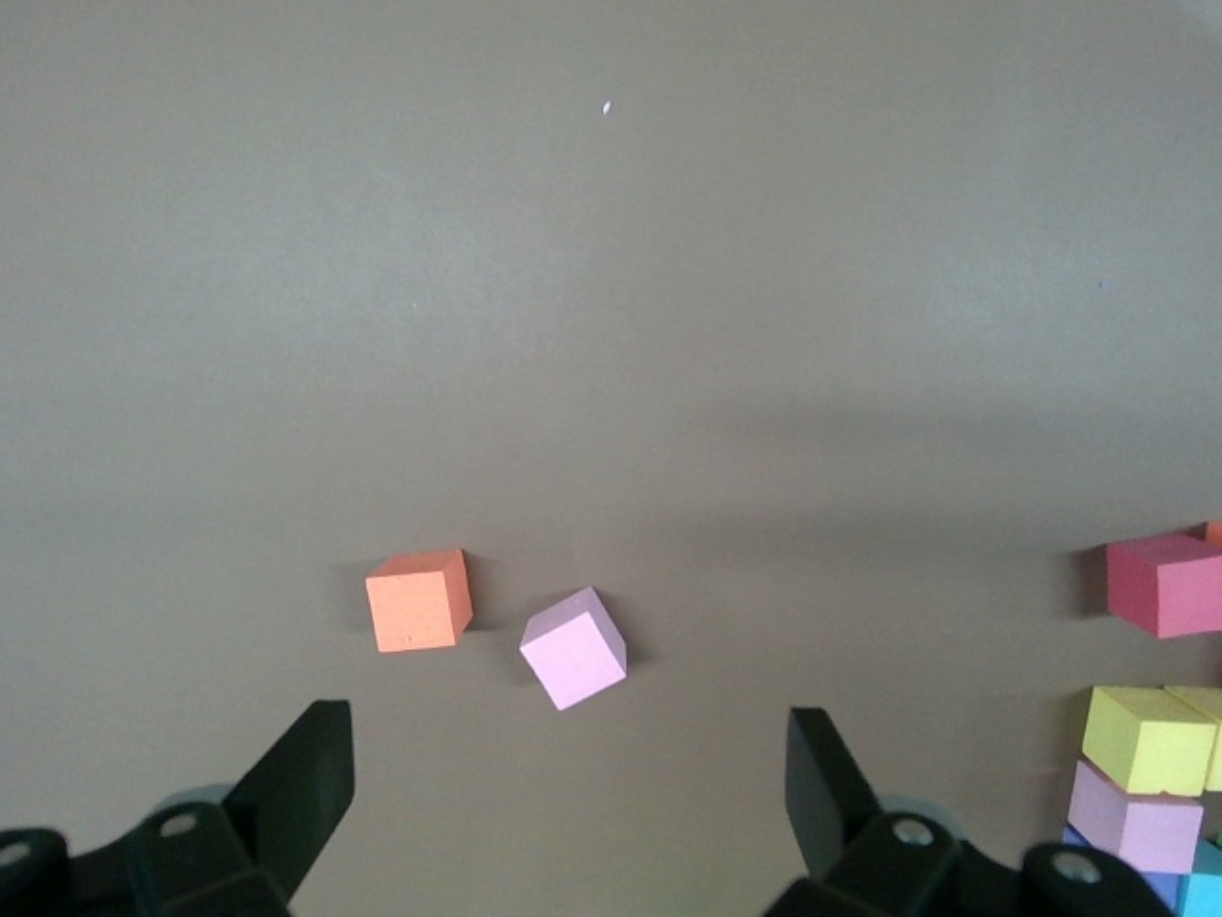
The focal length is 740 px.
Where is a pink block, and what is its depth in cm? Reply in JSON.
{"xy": [1165, 581], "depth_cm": 54.3}
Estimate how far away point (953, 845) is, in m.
0.103
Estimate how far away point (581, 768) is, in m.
0.644
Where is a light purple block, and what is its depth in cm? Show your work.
Position in the image: (575, 650)
Endpoints: (552, 608), (597, 692)
Size in pixels = sqrt((597 - 552)**2 + (692 - 608)**2) = 95 px
Real size ~ 7.4 cm
Depth = focal length * real size / size in pixels = 740 * 7.4 / 95 = 57.6 cm
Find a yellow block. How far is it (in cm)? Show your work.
Position in the image: (1148, 740)
Endpoints: (1140, 793), (1159, 690)
Size in pixels = sqrt((1159 - 1140)**2 + (793 - 690)**2) = 105 px
Real size ~ 8.6 cm
Depth = focal length * real size / size in pixels = 740 * 8.6 / 105 = 60.6 cm
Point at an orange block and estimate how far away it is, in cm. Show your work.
Position in the image: (417, 591)
Endpoints: (371, 607), (468, 594)
Size in pixels = sqrt((468 - 371)**2 + (607 - 594)**2) = 98 px
Real size ~ 7.4 cm
Depth = focal length * real size / size in pixels = 740 * 7.4 / 98 = 55.9 cm
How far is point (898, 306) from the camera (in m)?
0.573
